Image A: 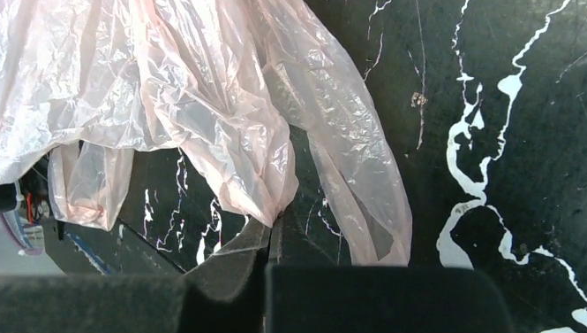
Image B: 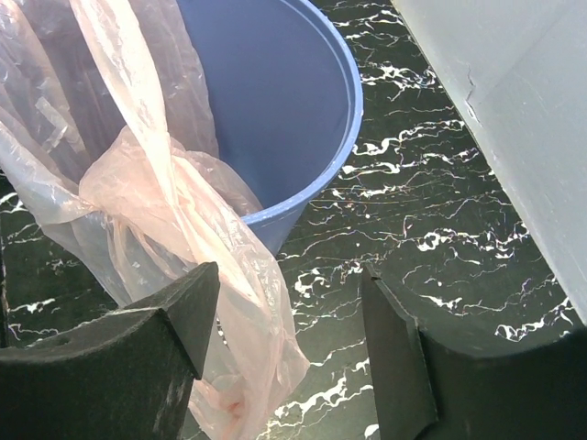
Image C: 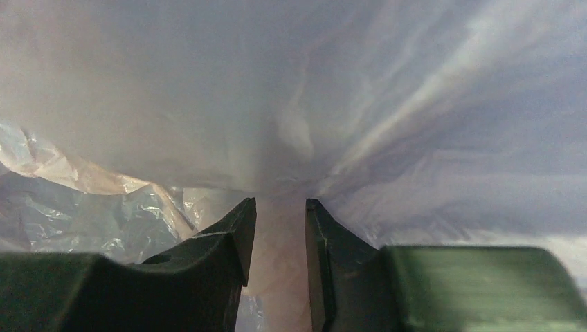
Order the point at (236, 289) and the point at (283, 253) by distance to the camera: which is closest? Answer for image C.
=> the point at (236, 289)
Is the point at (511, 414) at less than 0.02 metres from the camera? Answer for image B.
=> no
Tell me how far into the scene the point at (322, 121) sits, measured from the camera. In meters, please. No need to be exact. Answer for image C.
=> 0.16 metres
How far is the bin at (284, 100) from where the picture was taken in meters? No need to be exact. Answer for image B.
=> 0.38 metres
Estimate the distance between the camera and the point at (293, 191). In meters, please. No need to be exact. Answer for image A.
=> 0.14 metres
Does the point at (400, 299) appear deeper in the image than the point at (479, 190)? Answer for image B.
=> no
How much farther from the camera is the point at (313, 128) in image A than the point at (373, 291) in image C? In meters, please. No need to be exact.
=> 0.12 metres
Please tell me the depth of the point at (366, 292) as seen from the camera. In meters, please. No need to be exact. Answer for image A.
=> 0.03 metres
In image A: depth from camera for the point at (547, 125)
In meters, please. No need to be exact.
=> 0.12 metres
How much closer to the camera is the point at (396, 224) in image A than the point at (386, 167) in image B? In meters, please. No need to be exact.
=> 0.45 metres
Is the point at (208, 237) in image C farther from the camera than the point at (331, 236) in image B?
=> no
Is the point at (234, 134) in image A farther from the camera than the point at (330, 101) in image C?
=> no
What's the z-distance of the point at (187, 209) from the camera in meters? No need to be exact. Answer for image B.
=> 0.17 metres
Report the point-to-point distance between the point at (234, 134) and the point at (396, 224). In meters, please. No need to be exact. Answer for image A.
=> 0.08 metres
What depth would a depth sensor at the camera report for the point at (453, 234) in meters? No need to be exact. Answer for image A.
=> 0.15 metres
